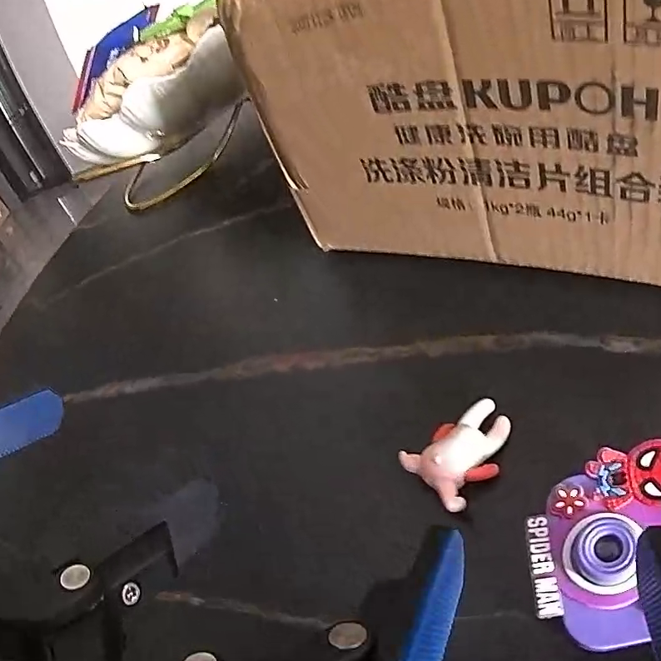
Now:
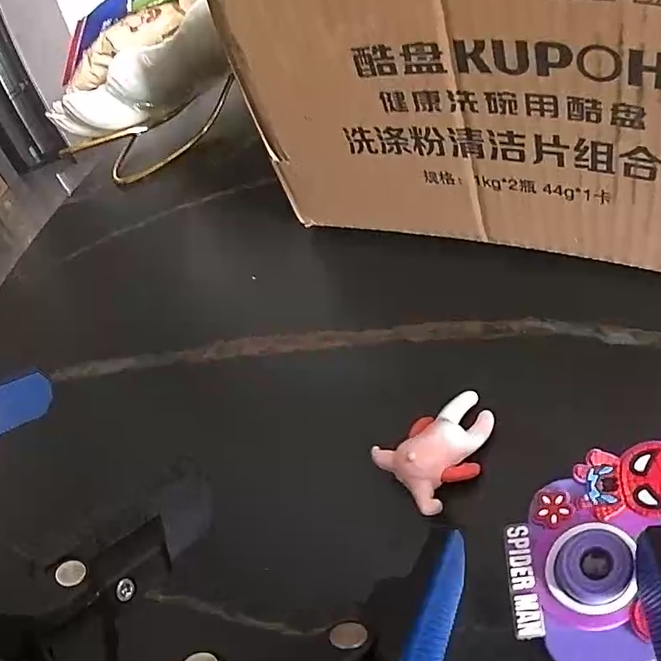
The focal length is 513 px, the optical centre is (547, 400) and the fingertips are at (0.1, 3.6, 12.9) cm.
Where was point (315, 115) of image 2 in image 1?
[333, 147]
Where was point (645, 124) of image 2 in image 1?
[638, 152]
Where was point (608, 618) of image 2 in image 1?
[621, 597]
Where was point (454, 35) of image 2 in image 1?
[463, 74]
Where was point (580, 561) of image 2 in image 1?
[595, 546]
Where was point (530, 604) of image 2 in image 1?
[550, 586]
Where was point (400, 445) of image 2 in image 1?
[426, 449]
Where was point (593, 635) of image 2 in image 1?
[607, 613]
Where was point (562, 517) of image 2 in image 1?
[577, 508]
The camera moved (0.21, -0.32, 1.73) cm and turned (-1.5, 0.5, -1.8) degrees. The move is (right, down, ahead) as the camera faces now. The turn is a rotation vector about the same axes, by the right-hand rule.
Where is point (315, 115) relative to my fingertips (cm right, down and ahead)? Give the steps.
Match in image 1: (333, 147)
Lens distortion: too large to triangulate
Depth ≈ 16.2 cm
Right of the camera ≈ -9.0 cm
Down from the camera ≈ -11.1 cm
From the fingertips = (right, down, depth) − fingertips = (-9.0, -11.1, 16.2) − (0.1, 3.6, 12.9) = (-9.1, -14.7, 3.3) cm
Between the fingers? no
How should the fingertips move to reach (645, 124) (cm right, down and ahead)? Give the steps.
Match in image 1: (638, 152)
Lens distortion: too large to triangulate
Depth ≈ 13.8 cm
Right of the camera ≈ 3.0 cm
Down from the camera ≈ -8.4 cm
From the fingertips = (right, down, depth) − fingertips = (3.0, -8.4, 13.8) − (0.1, 3.6, 12.9) = (2.9, -12.0, 0.9) cm
Between the fingers? no
